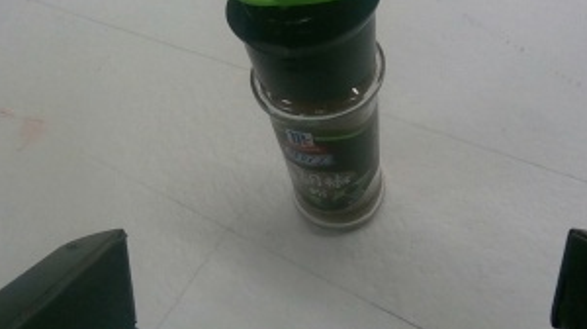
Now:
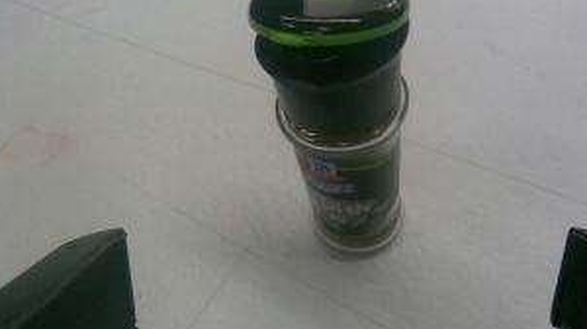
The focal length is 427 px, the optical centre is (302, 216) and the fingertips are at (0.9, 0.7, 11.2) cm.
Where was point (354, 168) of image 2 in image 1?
[332, 138]
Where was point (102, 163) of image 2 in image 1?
[79, 146]
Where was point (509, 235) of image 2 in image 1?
[490, 207]
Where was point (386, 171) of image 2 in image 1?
[365, 140]
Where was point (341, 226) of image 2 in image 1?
[321, 200]
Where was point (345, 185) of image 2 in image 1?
[323, 156]
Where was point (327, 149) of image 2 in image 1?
[304, 118]
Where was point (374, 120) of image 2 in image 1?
[350, 86]
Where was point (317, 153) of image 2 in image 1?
[294, 123]
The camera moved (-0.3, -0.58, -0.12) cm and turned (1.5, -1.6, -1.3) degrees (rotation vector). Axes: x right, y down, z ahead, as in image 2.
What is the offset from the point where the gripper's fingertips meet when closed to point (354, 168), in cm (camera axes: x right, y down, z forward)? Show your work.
In image 1: (332, 138)
Lens distortion: small
With the camera's turn undone = (332, 138) rotated by (-1.5, 1.6, 1.3) degrees = (345, 150)
Parallax in y = 150 - 168 = -18 px
Pixels from centre = 150 - 216 = -66 px
Depth = (focal length * move down - pixels from centre * move ahead) / parallax = (427 * (-0.58) - (-66) * (-0.12)) / (-18) = (-247.66 - 7.92) / (-18) = -255.58 / (-18) = 14.2 cm
Right of the camera = (x - centre x) * depth / focal length = (354 - 302) * 14.2 / 427 = 1.7 cm
Down from the camera = (y - centre y) * depth / focal length = (168 - 216) * 14.2 / 427 = -1.6 cm
From the fingertips = (right, down, depth) - fingertips = (1.7, -1.6, 14.2) - (0.9, 0.7, 11.2) = (0.8, -2.3, 3.0) cm
Is that point where the fingertips would close? no
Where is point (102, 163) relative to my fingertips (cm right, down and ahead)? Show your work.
In image 1: (79, 146)
Lens distortion: small
With the camera's turn undone = (79, 146) rotated by (-1.5, 1.6, 1.3) degrees = (96, 154)
Parallax in y = 154 - 163 = -9 px, too small to triangulate
Depth by eye ~ 24.9 cm
Right of the camera = (x - centre x) * depth / focal length = (102 - 302) * 24.9 / 427 = -11.7 cm
Down from the camera = (y - centre y) * depth / focal length = (163 - 216) * 24.9 / 427 = -3.1 cm
From the fingertips = (right, down, depth) - fingertips = (-11.7, -3.1, 24.9) - (0.9, 0.7, 11.2) = (-12.6, -3.8, 13.7) cm
Is that point where the fingertips would close? no
